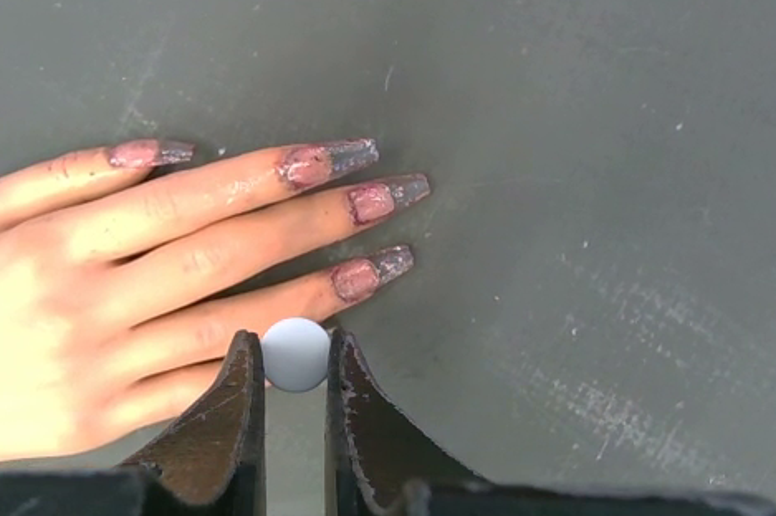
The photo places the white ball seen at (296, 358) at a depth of thirteen centimetres.
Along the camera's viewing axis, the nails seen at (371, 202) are seventeen centimetres out.
